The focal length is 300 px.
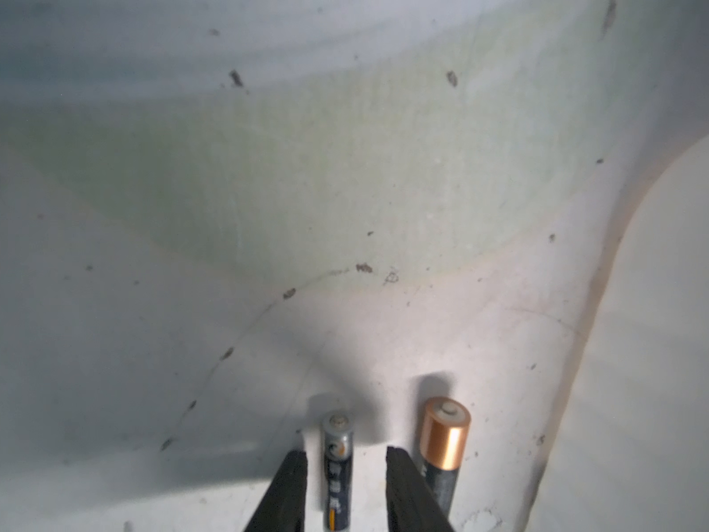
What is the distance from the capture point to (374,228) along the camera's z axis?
7.9 centimetres

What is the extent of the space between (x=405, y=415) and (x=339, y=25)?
0.335 feet

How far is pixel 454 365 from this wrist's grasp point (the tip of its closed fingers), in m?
0.044

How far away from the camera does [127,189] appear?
0.062 metres

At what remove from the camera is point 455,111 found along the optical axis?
7.7 cm

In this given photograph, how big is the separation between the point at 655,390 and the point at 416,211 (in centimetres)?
8.2

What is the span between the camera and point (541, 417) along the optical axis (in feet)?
0.387

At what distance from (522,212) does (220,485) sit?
11.9 centimetres

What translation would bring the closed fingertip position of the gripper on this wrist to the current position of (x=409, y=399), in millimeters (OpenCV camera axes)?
(21, -14, 5)

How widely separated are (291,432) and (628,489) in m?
0.103

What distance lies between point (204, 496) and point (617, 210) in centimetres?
15.4

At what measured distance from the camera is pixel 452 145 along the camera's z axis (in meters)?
0.079

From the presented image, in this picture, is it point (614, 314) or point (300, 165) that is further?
point (614, 314)

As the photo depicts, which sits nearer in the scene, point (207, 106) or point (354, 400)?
point (207, 106)

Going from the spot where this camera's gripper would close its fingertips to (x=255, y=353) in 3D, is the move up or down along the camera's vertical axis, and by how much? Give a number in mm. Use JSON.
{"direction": "up", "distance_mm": 34}

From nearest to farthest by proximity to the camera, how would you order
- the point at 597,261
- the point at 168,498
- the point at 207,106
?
the point at 207,106 → the point at 168,498 → the point at 597,261

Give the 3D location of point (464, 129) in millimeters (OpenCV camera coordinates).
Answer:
(28, -32, 79)

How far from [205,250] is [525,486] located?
15.6cm

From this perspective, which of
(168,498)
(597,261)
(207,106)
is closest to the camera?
(207,106)

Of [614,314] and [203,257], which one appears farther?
[614,314]

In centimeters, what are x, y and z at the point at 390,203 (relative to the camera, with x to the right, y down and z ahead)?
(0.9, -1.5, 7.8)

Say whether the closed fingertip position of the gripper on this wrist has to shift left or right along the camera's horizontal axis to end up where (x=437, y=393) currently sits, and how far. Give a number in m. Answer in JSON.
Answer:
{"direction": "right", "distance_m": 0.031}

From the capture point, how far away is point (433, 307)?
0.297 ft

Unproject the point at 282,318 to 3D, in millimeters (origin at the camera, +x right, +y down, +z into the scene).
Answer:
(-19, 13, 78)

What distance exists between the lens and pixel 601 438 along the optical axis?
98 mm

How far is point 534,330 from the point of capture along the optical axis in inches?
4.09

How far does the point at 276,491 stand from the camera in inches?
2.80
